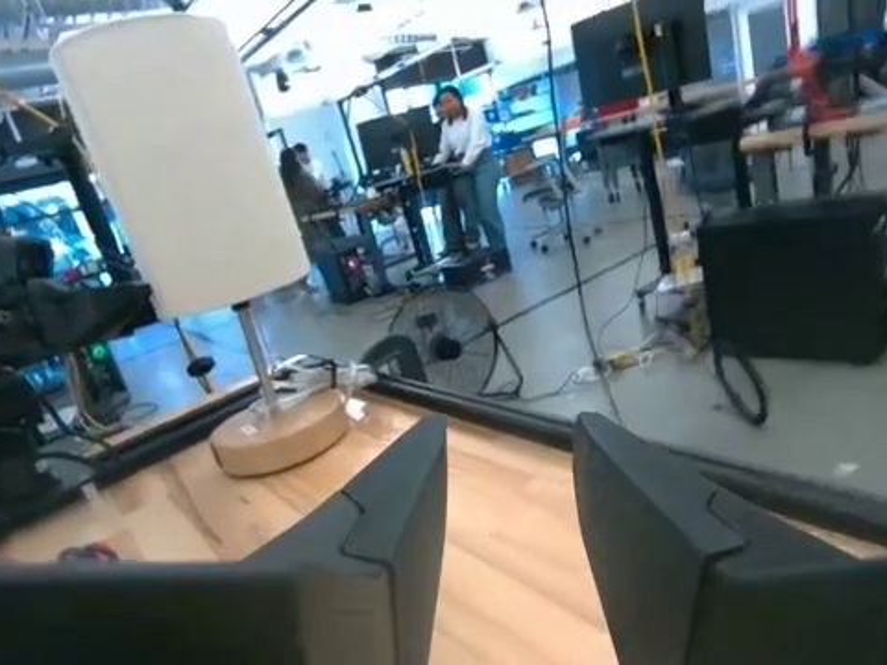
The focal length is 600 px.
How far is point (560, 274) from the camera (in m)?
4.550
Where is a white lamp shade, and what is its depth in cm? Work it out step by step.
Location: (148, 71)
Endpoints: (105, 189), (260, 127)
Apparent size = √((260 - 105)² + (189 - 127)²) = 167 px
Real size ≈ 14.2 cm
Depth = focal length × real size / apparent size = 600 × 14.2 / 167 = 51.0 cm
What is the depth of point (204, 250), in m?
0.522
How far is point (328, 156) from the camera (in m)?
5.582
